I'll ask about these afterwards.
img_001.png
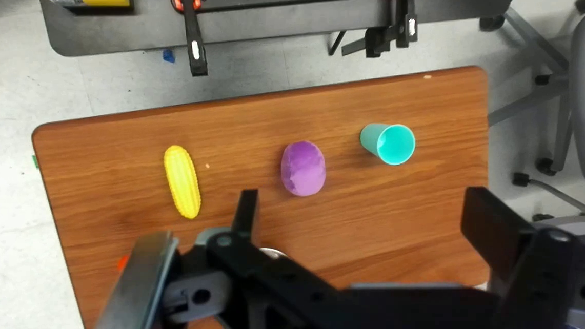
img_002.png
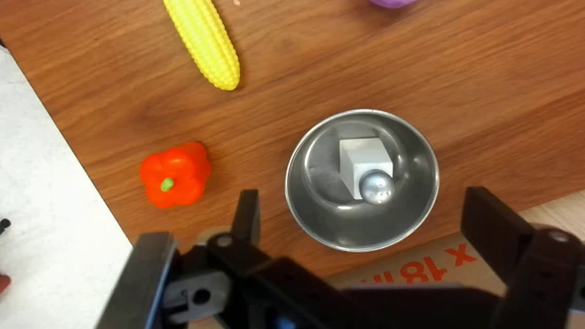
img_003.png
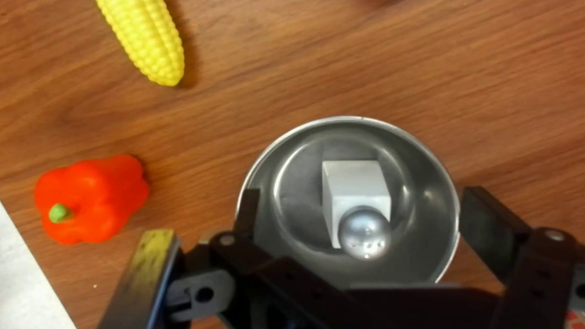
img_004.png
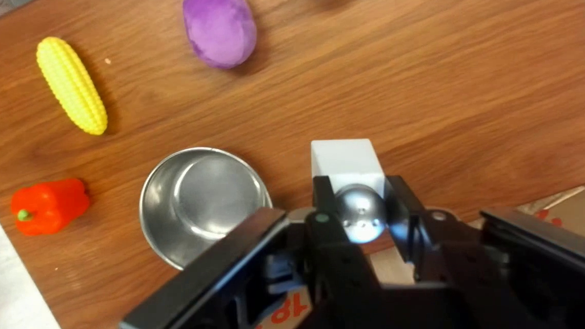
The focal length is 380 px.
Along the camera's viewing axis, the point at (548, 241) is 10.5cm out.
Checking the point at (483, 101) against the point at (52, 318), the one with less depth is the point at (483, 101).
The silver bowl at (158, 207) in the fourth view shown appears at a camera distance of 36.7cm.
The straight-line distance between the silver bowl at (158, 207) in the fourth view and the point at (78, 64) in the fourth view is 14.8cm.
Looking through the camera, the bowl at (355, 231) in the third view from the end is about 34.2cm away.
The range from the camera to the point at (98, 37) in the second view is 31.5cm.
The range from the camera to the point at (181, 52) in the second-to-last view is 22.2cm.
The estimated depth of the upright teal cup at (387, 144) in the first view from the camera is 47.1cm.
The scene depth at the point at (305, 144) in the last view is 37.1cm.
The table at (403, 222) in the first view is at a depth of 56.6cm.
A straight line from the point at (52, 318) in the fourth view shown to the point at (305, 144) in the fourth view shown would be 143.2cm long.
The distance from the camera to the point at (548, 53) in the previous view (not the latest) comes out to 23.0cm.
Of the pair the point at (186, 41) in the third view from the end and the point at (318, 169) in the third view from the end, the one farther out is the point at (318, 169) in the third view from the end.
